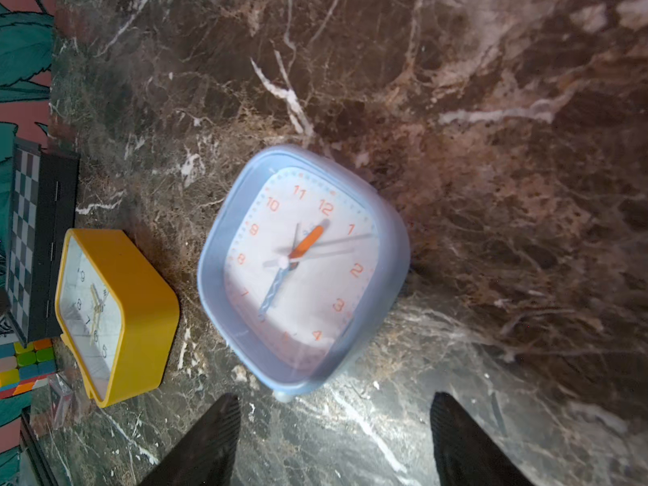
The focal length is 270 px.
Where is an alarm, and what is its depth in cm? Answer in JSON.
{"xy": [121, 371], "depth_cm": 21.5}
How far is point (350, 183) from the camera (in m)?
0.108
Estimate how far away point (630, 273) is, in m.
0.093
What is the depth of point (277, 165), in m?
0.132
